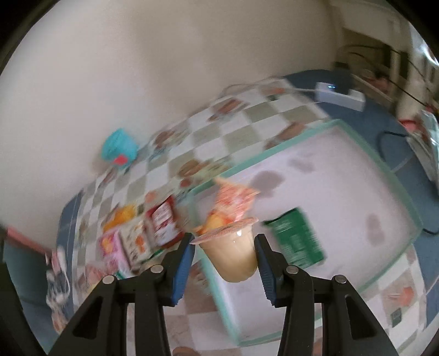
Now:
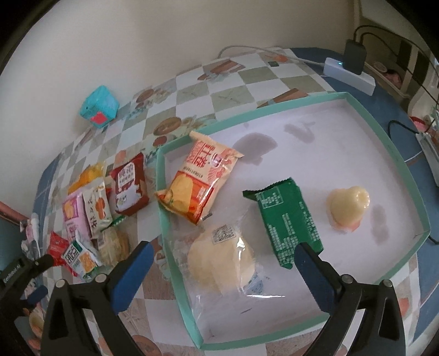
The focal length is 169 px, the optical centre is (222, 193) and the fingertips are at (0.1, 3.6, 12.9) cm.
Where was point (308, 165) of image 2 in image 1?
[311, 192]
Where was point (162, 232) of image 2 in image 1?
[200, 258]
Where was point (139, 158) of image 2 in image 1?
[170, 199]
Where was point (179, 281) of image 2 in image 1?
[218, 295]
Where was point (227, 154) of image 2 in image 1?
[247, 193]
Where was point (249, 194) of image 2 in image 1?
[267, 223]
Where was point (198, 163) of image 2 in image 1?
[225, 204]
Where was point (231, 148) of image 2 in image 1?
[249, 187]
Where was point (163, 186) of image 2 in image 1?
[197, 223]
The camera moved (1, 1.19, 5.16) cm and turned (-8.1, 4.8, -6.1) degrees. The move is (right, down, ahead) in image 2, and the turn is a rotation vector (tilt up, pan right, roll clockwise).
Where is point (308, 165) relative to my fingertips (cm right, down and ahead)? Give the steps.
Match in image 1: (311, 192)
Lens distortion: too large to triangulate
Estimated depth ~ 17.2 cm
Right of the camera ~ 9.7 cm
Down from the camera ~ -3.2 cm
From the fingertips = (right, down, depth) - fingertips = (9.7, -3.2, 17.2) - (0.1, 3.6, 12.9) = (9.6, -6.8, 4.3) cm
Would the fingertips close on that exact spot? no
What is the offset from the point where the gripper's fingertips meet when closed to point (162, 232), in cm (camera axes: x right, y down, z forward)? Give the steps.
Match in image 1: (200, 258)
Lens distortion: too large to triangulate
Estimated depth ~ 15.3 cm
Right of the camera ~ -5.8 cm
Down from the camera ~ 3.8 cm
From the fingertips = (right, down, depth) - fingertips = (-5.8, 3.8, 15.3) - (0.1, 3.6, 12.9) = (-5.9, 0.2, 2.4) cm
Would the fingertips close on that exact spot? no
